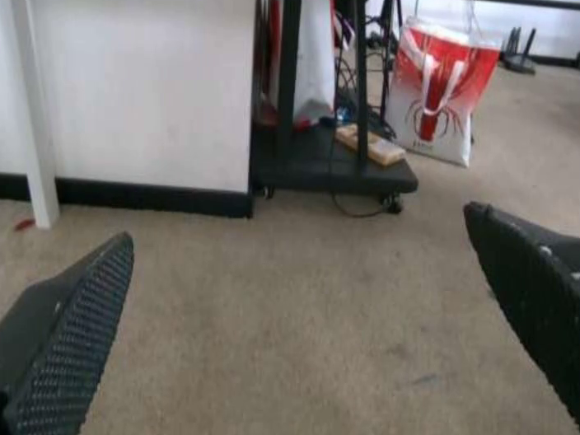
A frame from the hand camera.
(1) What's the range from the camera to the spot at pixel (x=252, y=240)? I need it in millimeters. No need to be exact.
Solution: 848 millimeters
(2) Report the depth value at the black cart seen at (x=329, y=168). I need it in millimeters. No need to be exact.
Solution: 976 millimeters
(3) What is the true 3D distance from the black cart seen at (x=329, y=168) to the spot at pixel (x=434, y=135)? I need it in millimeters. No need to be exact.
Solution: 482 millimeters
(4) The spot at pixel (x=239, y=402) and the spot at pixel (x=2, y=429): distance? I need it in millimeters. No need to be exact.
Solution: 515 millimeters
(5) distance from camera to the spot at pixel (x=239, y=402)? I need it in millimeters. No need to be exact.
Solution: 554 millimeters
